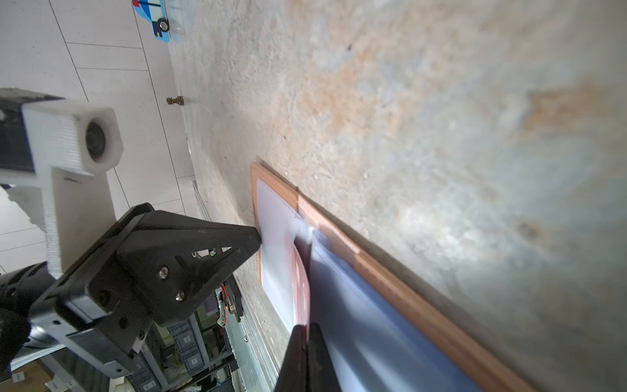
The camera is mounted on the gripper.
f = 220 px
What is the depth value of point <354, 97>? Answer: 2.6 inches
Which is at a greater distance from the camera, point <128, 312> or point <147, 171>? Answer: point <147, 171>
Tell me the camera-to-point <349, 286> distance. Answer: 3.2 inches
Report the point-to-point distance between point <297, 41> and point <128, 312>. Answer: 6.3 inches
